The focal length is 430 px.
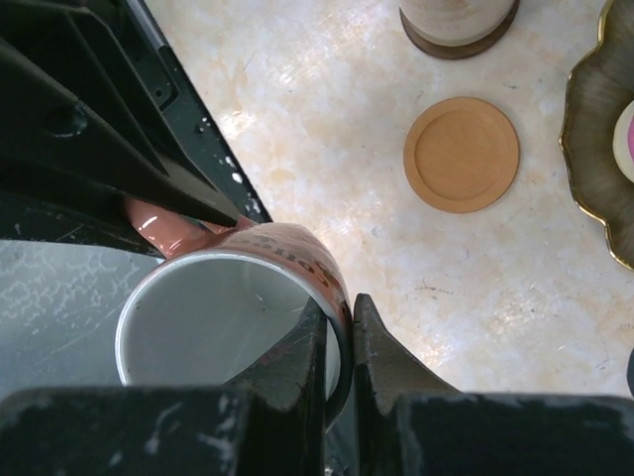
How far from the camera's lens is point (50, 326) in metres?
0.525

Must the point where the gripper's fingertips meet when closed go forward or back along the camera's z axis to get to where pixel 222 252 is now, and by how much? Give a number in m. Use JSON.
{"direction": "back", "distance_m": 0.032}

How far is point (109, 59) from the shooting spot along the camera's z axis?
0.456 feet

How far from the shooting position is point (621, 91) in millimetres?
271

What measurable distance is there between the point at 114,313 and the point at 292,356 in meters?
0.452

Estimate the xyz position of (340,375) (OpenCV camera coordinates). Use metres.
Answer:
(0.007, 0.039, 0.120)

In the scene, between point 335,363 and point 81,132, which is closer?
point 81,132

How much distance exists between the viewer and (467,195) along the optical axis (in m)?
0.331

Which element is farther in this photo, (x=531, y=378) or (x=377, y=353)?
(x=531, y=378)

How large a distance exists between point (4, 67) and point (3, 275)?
22.44 inches

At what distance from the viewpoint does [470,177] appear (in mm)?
329

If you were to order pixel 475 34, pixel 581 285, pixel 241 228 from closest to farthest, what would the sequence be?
pixel 241 228, pixel 475 34, pixel 581 285

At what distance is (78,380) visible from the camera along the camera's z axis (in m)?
0.519

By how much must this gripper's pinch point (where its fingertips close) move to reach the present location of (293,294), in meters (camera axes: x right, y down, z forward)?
(-0.019, 0.002, 0.033)

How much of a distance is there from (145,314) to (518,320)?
0.980ft

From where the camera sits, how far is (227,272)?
165 millimetres

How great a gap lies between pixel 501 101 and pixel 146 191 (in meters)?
0.286

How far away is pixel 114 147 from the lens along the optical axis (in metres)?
0.108

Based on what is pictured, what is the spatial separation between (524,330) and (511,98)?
0.184m

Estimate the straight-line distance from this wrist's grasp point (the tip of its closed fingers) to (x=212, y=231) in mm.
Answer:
51

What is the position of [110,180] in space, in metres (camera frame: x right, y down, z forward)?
(-0.052, -0.015, 0.114)

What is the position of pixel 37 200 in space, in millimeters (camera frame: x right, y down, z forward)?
(-69, -9, 113)

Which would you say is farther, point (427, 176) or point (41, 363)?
point (41, 363)

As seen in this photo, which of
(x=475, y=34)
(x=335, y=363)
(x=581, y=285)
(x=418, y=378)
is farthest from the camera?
(x=581, y=285)

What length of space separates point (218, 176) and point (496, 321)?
0.927 ft

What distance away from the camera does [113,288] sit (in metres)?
0.480

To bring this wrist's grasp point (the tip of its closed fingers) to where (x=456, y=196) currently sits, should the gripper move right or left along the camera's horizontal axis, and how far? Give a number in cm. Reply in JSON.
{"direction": "right", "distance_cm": 10.2}
